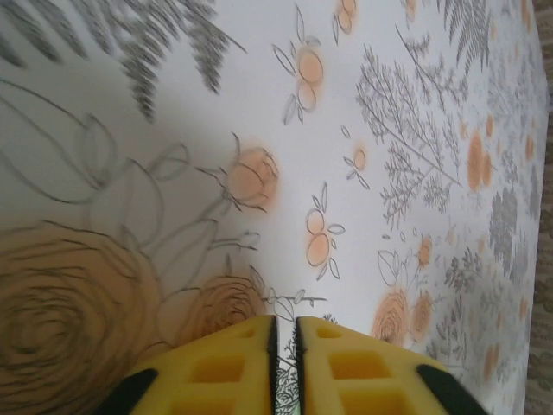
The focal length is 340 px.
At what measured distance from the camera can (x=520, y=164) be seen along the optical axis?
428 mm

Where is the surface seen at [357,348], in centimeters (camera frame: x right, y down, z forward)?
(1.6, 3.0, 7.1)

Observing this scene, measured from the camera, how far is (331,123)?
120 mm

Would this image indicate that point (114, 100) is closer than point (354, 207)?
Yes

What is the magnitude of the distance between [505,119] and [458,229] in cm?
18.2

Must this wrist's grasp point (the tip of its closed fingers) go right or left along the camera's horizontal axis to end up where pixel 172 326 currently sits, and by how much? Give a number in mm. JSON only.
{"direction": "left", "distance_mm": 27}

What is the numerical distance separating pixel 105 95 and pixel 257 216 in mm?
48

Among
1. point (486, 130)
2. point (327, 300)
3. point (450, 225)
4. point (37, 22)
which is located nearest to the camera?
point (37, 22)

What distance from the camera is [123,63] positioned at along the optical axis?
6.7cm

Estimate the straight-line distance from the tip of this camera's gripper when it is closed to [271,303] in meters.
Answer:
0.011

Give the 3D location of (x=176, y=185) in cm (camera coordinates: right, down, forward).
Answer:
(-2.4, -0.5, 7.7)

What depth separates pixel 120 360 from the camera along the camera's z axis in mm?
70

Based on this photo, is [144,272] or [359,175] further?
[359,175]

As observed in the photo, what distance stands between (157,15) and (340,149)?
0.247 ft

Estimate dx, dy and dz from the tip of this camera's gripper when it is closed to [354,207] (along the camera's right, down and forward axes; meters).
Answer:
(0.028, -0.034, 0.041)

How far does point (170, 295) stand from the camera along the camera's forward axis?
3.05 inches

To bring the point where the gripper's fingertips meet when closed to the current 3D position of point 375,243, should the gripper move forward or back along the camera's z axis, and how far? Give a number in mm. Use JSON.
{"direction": "forward", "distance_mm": 56}

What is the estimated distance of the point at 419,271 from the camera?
190 millimetres

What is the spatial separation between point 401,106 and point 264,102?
0.093 m

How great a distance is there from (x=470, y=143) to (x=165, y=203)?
0.253 meters

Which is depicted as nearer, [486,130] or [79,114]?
[79,114]

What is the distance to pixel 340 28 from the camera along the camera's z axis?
4.79 inches

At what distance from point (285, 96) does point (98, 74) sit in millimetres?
54

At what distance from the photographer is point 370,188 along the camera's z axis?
14.4 centimetres

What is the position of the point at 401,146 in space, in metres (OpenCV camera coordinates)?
(0.060, -0.030, 0.164)

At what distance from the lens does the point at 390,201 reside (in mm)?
158

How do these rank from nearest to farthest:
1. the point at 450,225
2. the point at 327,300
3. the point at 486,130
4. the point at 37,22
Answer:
the point at 37,22 → the point at 327,300 → the point at 450,225 → the point at 486,130
